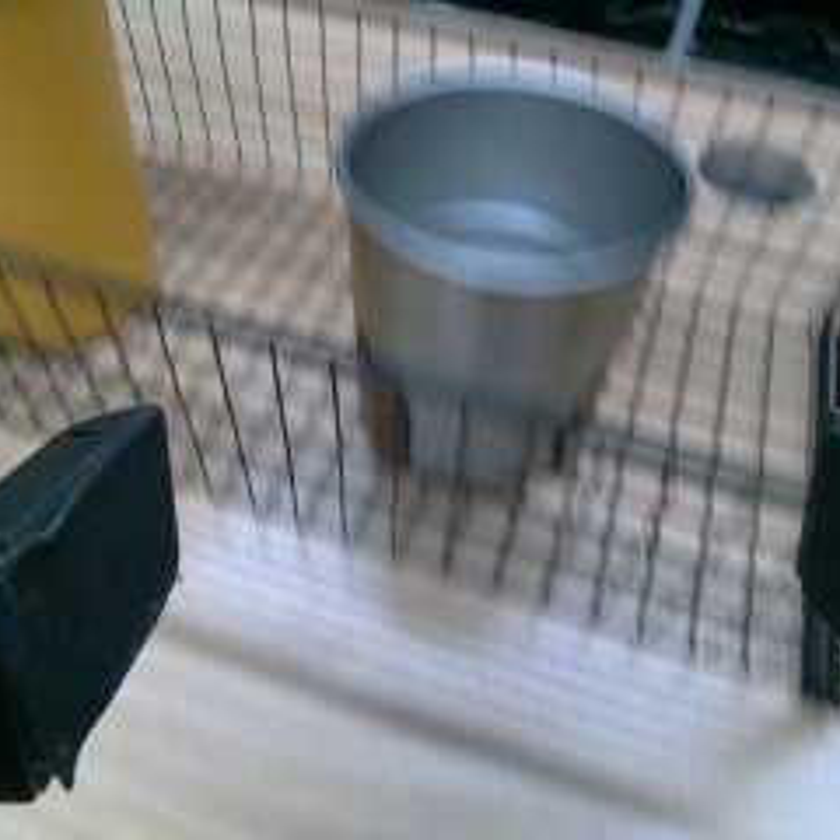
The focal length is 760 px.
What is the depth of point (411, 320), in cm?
16.2
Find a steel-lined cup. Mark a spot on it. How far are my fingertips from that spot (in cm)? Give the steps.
Where the fingertips would meet: at (482, 464), depth ≈ 11.2 cm
Steel-lined cup: at (519, 190), depth ≈ 21.2 cm
Ahead = object depth − fingertip depth = 21.2 − 11.2 = 10.0 cm
Right of the fingertips ≈ 1.8 cm
Down from the fingertips ≈ -7.0 cm
Total distance = √(ahead² + right² + down²) = √(10.0² + 1.8² + (-7.0)²) = 12.3 cm
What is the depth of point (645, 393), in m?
0.240
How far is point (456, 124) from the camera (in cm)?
20.2
